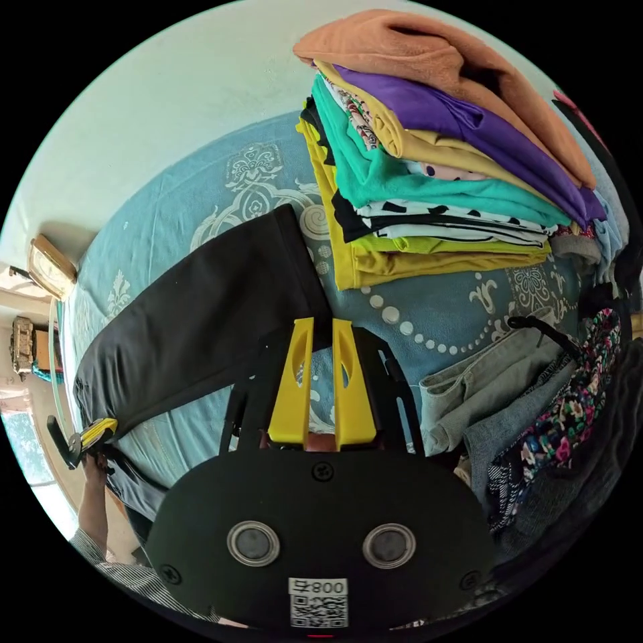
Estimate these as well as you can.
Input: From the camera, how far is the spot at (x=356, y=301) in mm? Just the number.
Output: 202
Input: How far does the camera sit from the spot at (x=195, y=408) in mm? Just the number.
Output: 215
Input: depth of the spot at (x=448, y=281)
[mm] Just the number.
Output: 191
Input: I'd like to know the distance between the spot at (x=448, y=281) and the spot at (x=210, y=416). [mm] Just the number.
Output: 349
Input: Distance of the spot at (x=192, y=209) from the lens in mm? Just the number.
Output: 240
